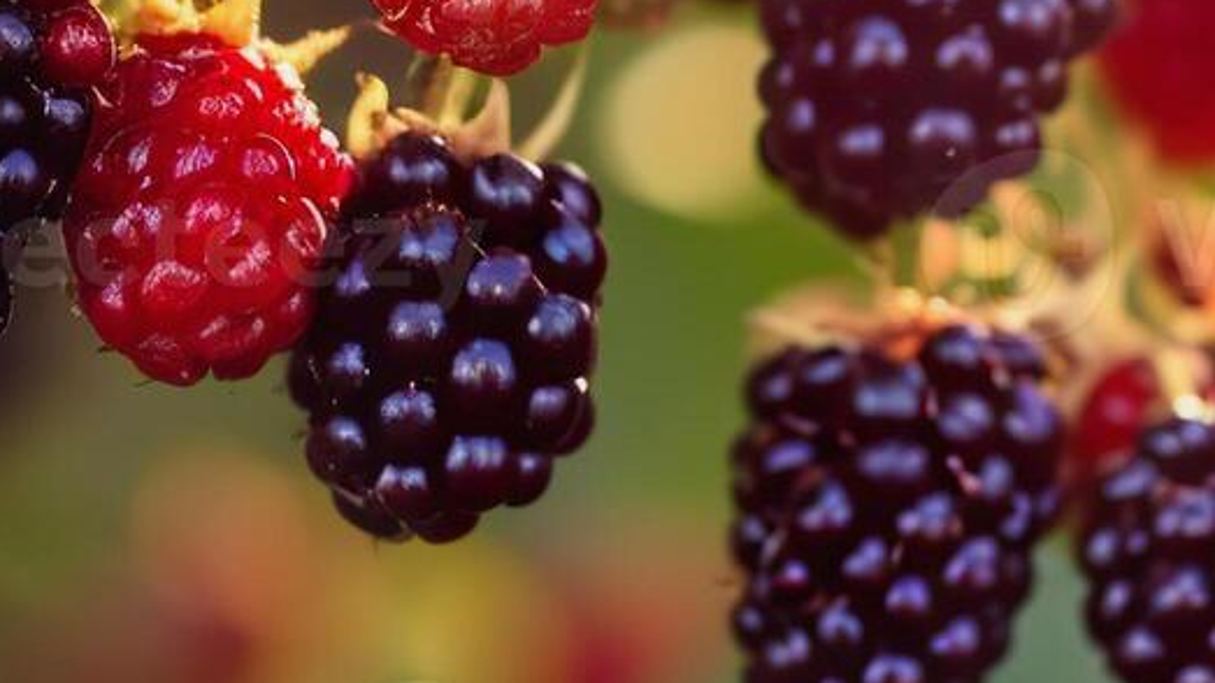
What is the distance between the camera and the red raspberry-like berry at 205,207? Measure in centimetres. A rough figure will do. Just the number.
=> 20
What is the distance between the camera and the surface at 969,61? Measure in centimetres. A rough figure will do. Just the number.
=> 21
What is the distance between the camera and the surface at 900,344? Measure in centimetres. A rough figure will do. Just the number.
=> 23
